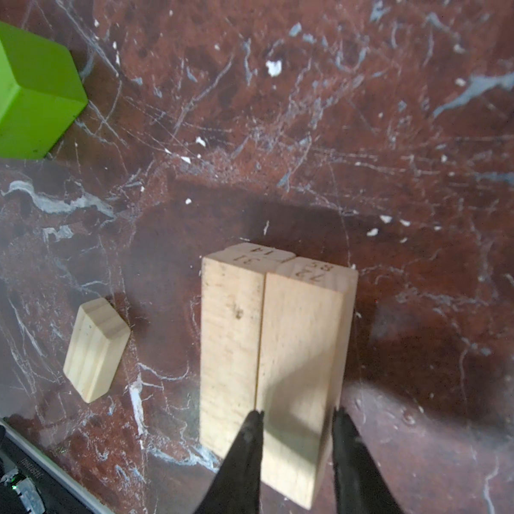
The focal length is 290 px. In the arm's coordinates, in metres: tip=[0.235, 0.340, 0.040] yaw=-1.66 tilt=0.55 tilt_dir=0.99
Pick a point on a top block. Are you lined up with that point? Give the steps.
Top block: at (307, 356)
Where the gripper would land: (291, 423)
Gap right in the picture ≈ 0.006 m
Gap up in the picture ≈ 0.024 m
Picture right, in the arm's axes = (cos(yaw), sin(yaw)) = (cos(-1.66), sin(-1.66)) = (-0.089, -0.996)
Picture up, in the arm's axes = (-sin(yaw), cos(yaw)) = (0.996, -0.089)
Move = gap right × picture right + gap up × picture up = 0.006 × (-0.089, -0.996) + 0.024 × (0.996, -0.089) = (0.023, -0.008) m
Target = tip + move = (0.235, 0.340) + (0.023, -0.008) = (0.258, 0.332) m
Length of the move = √(0.023² + (-0.008)²) = 0.024 m
Lined up (within 0.02 m)? 0.024 ≥ 0.02, so no
